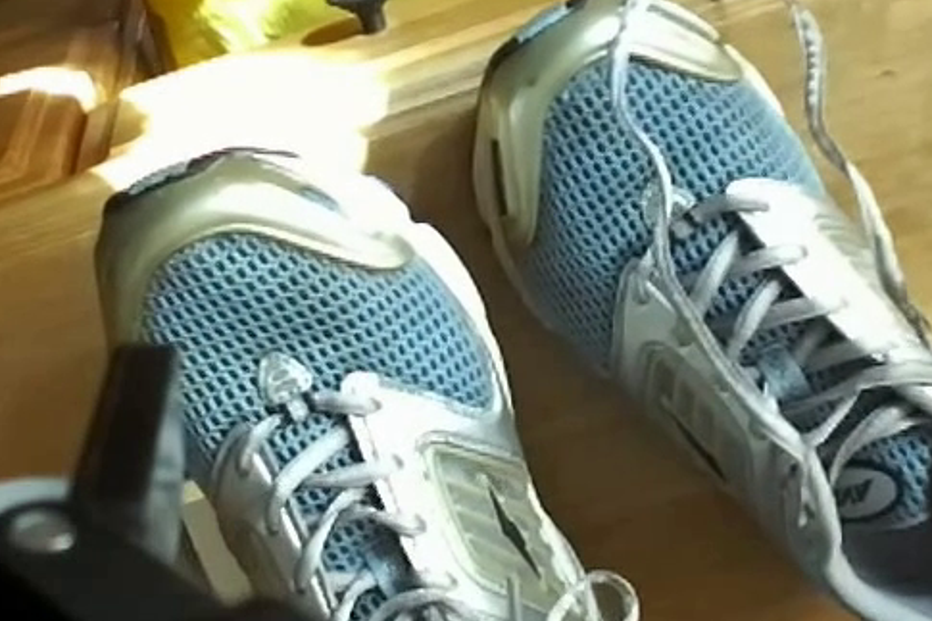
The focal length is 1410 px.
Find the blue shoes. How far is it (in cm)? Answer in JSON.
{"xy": [325, 327], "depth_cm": 39.3}
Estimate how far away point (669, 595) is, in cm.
55.2
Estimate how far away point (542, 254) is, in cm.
44.5
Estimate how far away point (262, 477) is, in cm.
39.4
